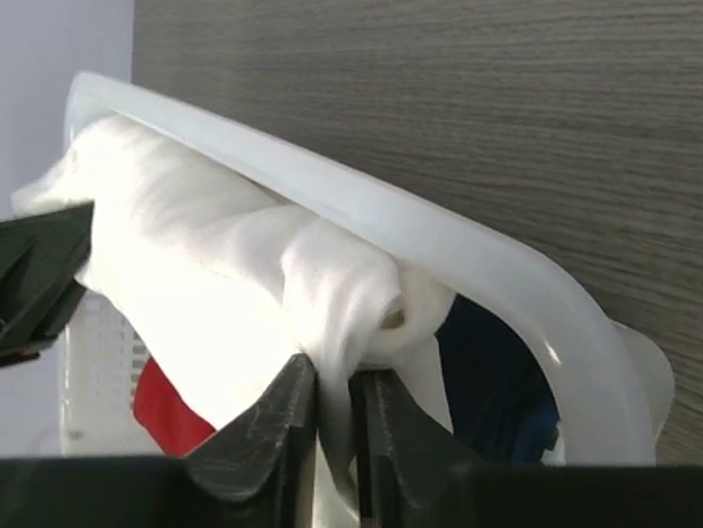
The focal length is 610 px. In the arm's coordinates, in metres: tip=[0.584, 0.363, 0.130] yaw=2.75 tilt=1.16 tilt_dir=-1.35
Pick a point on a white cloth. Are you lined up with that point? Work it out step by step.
White cloth: pixel (311, 281)
Spot straight below the gripper: (577, 346)
Offset right in the image ≈ 0.006 m (as if seen from straight overhead; perspective puts the point's pixel left of the landing spot)
Offset up in the image ≈ 0.021 m
Image right, in the arm's axes = (cos(yaw), sin(yaw)) = (cos(2.75), sin(2.75)) = (-0.924, 0.382)
Image up, in the arm's axes = (-sin(yaw), cos(yaw)) = (-0.382, -0.924)
Move = offset right × image right + offset up × image up = 0.006 × (-0.924, 0.382) + 0.021 × (-0.382, -0.924) = (-0.014, -0.017) m
New position = tip + move = (0.584, 0.363) + (-0.014, -0.017) = (0.570, 0.346) m
Distance to move = √((-0.014)² + (-0.017)²) = 0.022 m
Lined up (within 0.02 m)? 0.022 ≥ 0.02, so no
